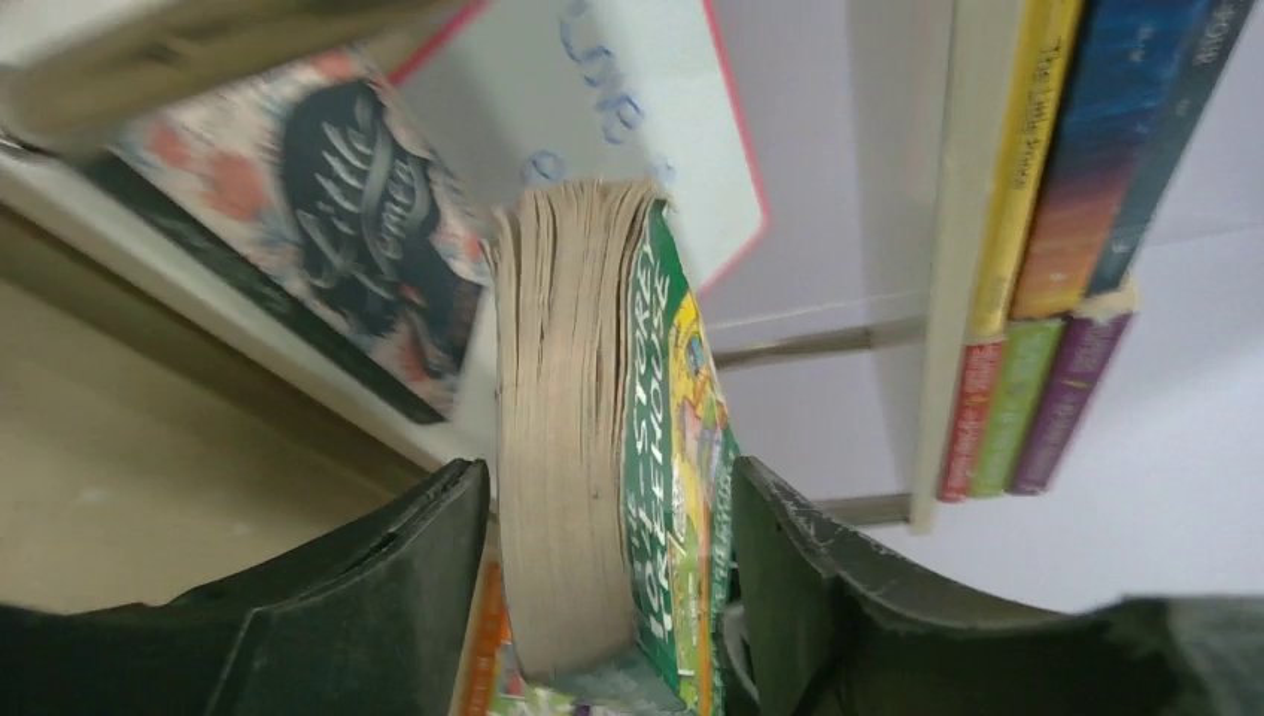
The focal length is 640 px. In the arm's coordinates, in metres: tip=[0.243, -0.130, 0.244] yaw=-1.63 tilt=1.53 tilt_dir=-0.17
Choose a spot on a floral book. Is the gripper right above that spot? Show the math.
Floral book: pixel (282, 172)
Where the gripper would land: (608, 472)
Gap right in the image ≈ -0.016 m
Gap up in the image ≈ 0.150 m
Image right, in the arm's axes = (cos(yaw), sin(yaw)) = (cos(-1.63), sin(-1.63)) = (-0.059, -0.998)
Image up, in the arm's axes = (-sin(yaw), cos(yaw)) = (0.998, -0.059)
Move = gap right × image right + gap up × image up = -0.016 × (-0.059, -0.998) + 0.150 × (0.998, -0.059) = (0.151, 0.007) m
New position = tip + move = (0.243, -0.130) + (0.151, 0.007) = (0.394, -0.123) m
Length of the move = √(0.151² + 0.007²) = 0.151 m
Lined up (within 0.02 m)? 0.151 ≥ 0.02, so no
